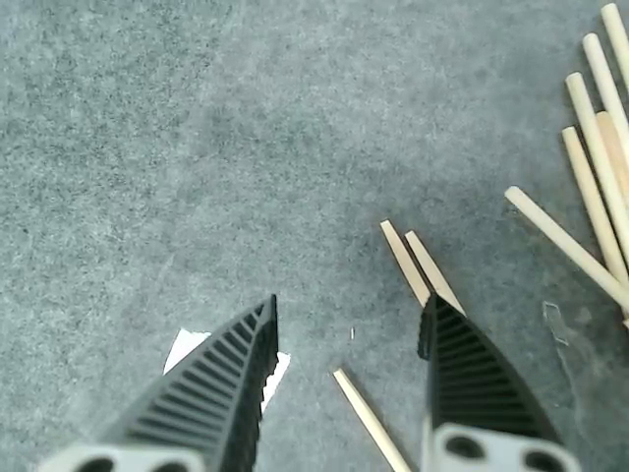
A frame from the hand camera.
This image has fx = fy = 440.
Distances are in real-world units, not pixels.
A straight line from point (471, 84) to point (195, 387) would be 164 mm long.
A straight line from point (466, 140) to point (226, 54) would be 112 mm long.
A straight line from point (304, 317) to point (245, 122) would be 90 mm long.
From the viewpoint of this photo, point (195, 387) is 92 mm away.
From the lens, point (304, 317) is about 192 mm away.
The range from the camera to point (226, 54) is 200 mm.
